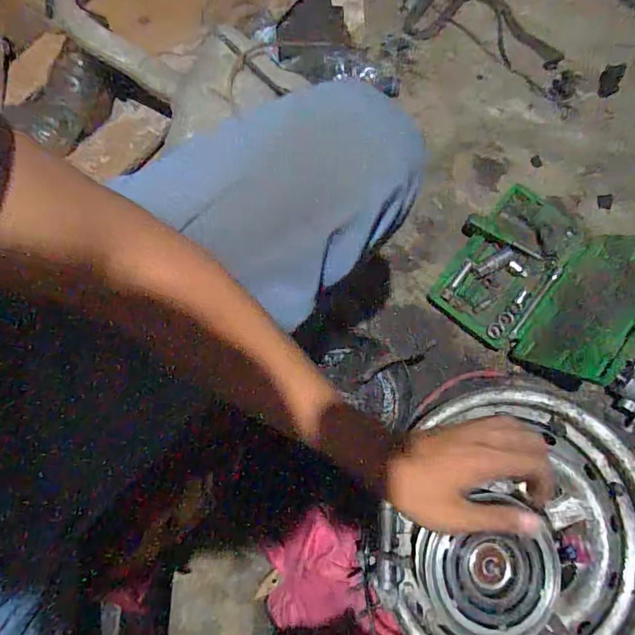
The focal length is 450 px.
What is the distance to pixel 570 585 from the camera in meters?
0.51

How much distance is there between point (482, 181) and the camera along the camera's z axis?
2.849ft

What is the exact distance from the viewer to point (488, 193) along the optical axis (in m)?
0.87

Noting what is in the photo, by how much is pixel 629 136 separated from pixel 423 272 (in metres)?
0.41

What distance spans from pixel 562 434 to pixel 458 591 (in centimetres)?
33.4

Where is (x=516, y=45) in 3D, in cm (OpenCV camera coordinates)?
(31.2, -42.4, 70.8)

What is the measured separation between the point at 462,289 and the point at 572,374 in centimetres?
22.0

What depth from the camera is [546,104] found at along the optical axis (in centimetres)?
77.6

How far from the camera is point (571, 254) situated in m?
0.73

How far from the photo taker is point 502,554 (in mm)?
358

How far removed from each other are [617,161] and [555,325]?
31.5 centimetres

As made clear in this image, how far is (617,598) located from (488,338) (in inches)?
15.07

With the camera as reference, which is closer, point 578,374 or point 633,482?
point 633,482

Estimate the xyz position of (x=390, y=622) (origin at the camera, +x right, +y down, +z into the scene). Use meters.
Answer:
(0.103, 0.425, 0.609)

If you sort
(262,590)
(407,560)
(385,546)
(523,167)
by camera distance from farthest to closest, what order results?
(523,167), (262,590), (385,546), (407,560)

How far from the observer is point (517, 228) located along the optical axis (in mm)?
781

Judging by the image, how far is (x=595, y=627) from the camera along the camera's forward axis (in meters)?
0.53

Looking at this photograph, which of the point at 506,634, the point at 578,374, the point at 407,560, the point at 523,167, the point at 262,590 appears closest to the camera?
the point at 506,634

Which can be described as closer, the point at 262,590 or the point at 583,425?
the point at 583,425

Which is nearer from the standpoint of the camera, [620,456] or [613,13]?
[620,456]

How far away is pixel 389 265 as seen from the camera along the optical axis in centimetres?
80.4

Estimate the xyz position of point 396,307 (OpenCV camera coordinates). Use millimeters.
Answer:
(141, -17, 800)

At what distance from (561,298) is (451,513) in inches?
20.75
